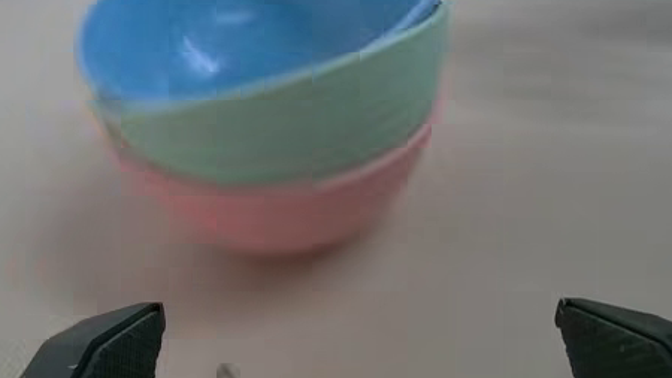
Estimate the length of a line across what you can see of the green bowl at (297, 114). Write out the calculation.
True span ≈ 10.3 cm
Edges: (140, 159), (438, 75)
Apparent span = sqrt((438 - 140)^2 + (159 - 75)^2) = 310 px
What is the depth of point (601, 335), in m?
0.089
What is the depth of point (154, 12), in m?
0.249
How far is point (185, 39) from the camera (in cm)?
26.0
